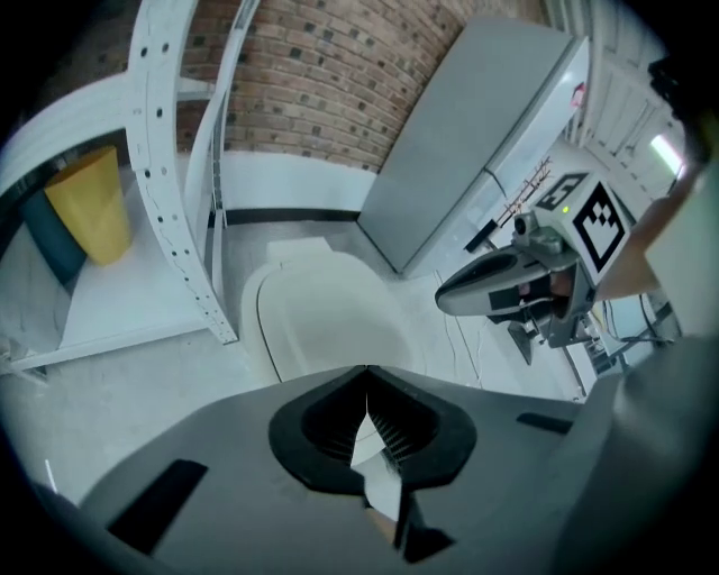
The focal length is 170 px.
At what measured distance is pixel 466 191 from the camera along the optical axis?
1.910ft

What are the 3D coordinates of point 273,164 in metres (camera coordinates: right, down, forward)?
(-0.415, -0.569, 0.640)

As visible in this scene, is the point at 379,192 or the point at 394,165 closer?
the point at 394,165

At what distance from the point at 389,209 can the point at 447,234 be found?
374 millimetres

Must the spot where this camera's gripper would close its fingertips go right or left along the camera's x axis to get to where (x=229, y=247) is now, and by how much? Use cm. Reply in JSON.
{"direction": "left", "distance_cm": 61.6}

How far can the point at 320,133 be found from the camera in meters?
0.630

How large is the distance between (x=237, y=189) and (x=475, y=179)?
3.396 feet

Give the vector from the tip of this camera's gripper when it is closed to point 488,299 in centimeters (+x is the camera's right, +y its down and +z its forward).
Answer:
(10.2, -4.2, 1.8)

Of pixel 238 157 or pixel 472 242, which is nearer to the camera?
pixel 238 157

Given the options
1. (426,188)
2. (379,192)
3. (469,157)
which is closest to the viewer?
(469,157)

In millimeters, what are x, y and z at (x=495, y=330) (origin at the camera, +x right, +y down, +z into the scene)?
(1020, 344, 1076)

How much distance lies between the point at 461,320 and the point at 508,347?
0.577m

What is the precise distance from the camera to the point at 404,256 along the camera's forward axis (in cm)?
91.8

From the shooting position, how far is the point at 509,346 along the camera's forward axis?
104.7cm

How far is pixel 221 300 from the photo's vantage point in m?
0.417

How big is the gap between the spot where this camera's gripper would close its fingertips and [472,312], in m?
0.104

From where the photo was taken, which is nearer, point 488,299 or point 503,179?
point 488,299

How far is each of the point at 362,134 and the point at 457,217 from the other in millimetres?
657

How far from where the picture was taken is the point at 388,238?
0.983 m

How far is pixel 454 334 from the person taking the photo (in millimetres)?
884

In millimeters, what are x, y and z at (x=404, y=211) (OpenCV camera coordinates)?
(227, -395, 843)

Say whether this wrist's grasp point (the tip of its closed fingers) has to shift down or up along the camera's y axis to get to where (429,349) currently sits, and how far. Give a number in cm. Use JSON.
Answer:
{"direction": "down", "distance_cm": 25.6}

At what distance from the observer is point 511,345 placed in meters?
1.070

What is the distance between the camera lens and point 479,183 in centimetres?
53.4

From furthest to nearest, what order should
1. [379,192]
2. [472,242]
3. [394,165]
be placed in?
[472,242] > [379,192] > [394,165]

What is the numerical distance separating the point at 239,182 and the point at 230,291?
19.76 inches

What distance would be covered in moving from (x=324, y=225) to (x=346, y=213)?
181mm
